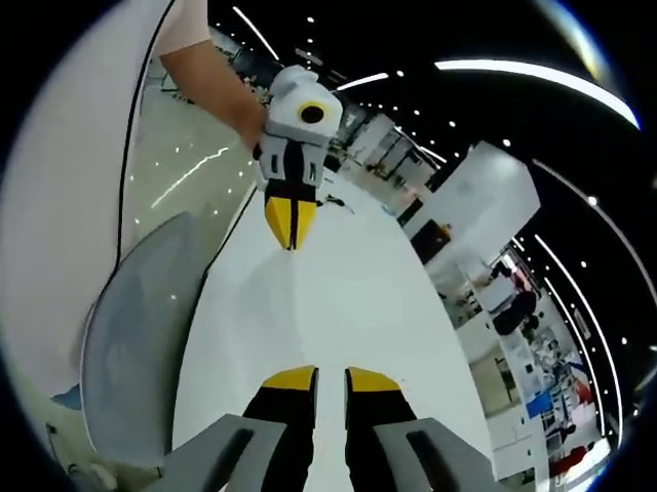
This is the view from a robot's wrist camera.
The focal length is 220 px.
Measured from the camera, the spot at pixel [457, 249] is 9 ft away.
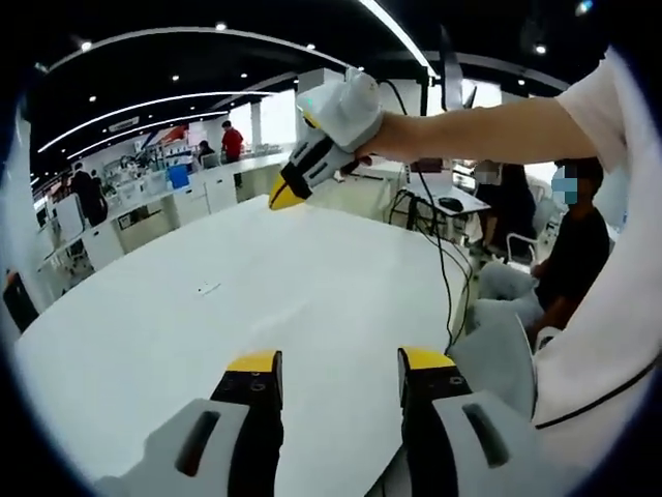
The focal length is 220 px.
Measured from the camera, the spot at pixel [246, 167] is 9 ft away.
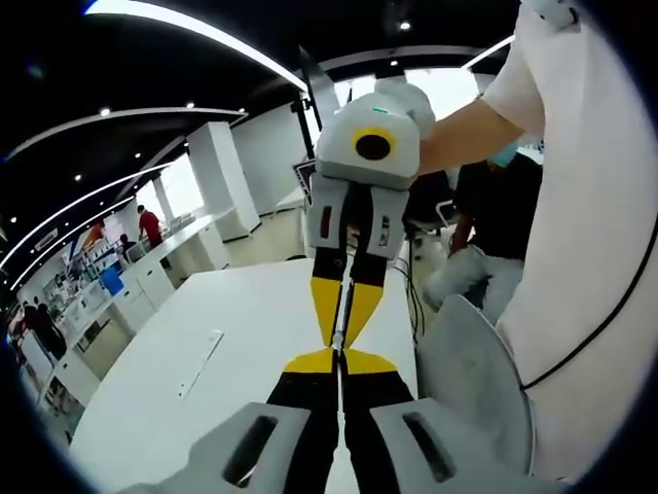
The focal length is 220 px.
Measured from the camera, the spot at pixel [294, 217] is 15 ft away.
